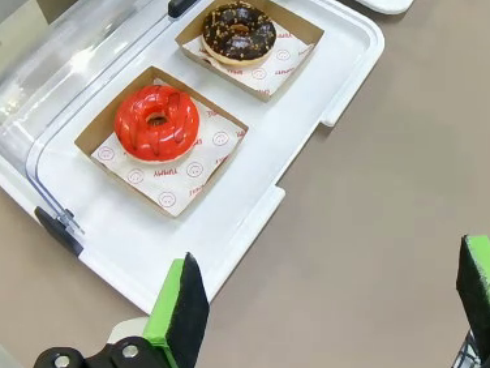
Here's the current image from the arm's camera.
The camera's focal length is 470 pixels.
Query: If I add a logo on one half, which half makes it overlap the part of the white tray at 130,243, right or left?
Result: left
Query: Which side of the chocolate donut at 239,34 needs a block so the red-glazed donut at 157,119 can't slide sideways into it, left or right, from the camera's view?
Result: left
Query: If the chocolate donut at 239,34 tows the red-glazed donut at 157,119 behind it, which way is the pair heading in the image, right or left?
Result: right
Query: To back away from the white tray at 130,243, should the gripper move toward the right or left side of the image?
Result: right
